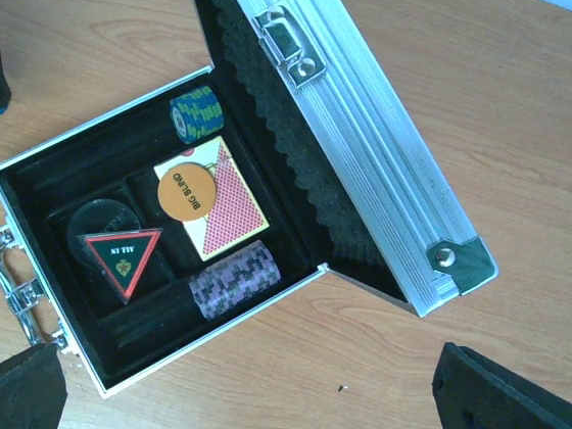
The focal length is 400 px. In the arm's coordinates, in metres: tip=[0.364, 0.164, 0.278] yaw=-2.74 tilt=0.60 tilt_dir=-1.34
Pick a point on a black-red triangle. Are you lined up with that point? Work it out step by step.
Black-red triangle: at (123, 257)
Spot straight below the gripper: (218, 307)
Gap right in the image ≈ -0.079 m
Gap up in the image ≈ 0.039 m
Image right, in the arm's axes = (cos(yaw), sin(yaw)) = (cos(-2.74), sin(-2.74)) = (-0.920, -0.391)
Image up, in the arm's axes = (-sin(yaw), cos(yaw)) = (0.391, -0.920)
Move = gap right · image right + gap up · image up = -0.079 · (-0.920, -0.391) + 0.039 · (0.391, -0.920) = (0.088, -0.005) m
Target = tip + move = (0.364, 0.164) + (0.088, -0.005) = (0.452, 0.159) m
Length of the move = √(0.088² + (-0.005)²) = 0.088 m
Lined up (within 0.02 m)? 0.088 ≥ 0.02, so no
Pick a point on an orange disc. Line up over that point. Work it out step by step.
Orange disc: at (185, 191)
Spot straight below the gripper: (218, 307)
Gap right in the image ≈ -0.029 m
Gap up in the image ≈ 0.095 m
Image right, in the arm's axes = (cos(yaw), sin(yaw)) = (cos(-2.74), sin(-2.74)) = (-0.920, -0.391)
Image up, in the arm's axes = (-sin(yaw), cos(yaw)) = (0.391, -0.920)
Move = gap right · image right + gap up · image up = -0.029 · (-0.920, -0.391) + 0.095 · (0.391, -0.920) = (0.064, -0.076) m
Target = tip + move = (0.364, 0.164) + (0.064, -0.076) = (0.428, 0.088) m
Length of the move = √(0.064² + (-0.076)²) = 0.099 m
Already lined up (within 0.02 m)? 0.099 ≥ 0.02, so no
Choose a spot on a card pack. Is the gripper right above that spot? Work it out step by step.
Card pack: at (229, 213)
Spot straight below the gripper: (218, 307)
Gap right in the image ≈ 0.009 m
Gap up in the image ≈ 0.078 m
Image right, in the arm's axes = (cos(yaw), sin(yaw)) = (cos(-2.74), sin(-2.74)) = (-0.920, -0.391)
Image up, in the arm's axes = (-sin(yaw), cos(yaw)) = (0.391, -0.920)
Move = gap right · image right + gap up · image up = 0.009 · (-0.920, -0.391) + 0.078 · (0.391, -0.920) = (0.022, -0.075) m
Target = tip + move = (0.364, 0.164) + (0.022, -0.075) = (0.386, 0.089) m
Length of the move = √(0.022² + (-0.075)²) = 0.078 m
Lined up (within 0.02 m)? 0.078 ≥ 0.02, so no
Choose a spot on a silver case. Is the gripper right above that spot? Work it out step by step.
Silver case: at (348, 133)
Spot straight below the gripper: (218, 307)
Gap right in the image ≈ 0.036 m
Gap up in the image ≈ 0.069 m
Image right, in the arm's axes = (cos(yaw), sin(yaw)) = (cos(-2.74), sin(-2.74)) = (-0.920, -0.391)
Image up, in the arm's axes = (-sin(yaw), cos(yaw)) = (0.391, -0.920)
Move = gap right · image right + gap up · image up = 0.036 · (-0.920, -0.391) + 0.069 · (0.391, -0.920) = (-0.006, -0.078) m
Target = tip + move = (0.364, 0.164) + (-0.006, -0.078) = (0.358, 0.086) m
Length of the move = √((-0.006)² + (-0.078)²) = 0.078 m
Lined up (within 0.02 m)? 0.078 ≥ 0.02, so no
